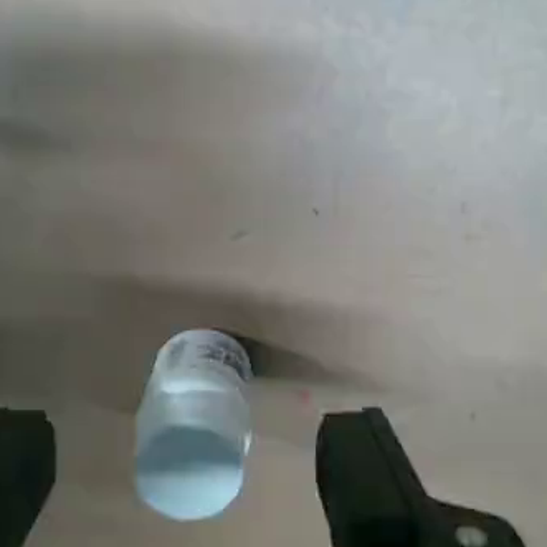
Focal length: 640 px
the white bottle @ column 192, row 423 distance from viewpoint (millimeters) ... 162
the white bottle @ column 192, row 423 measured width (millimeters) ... 31
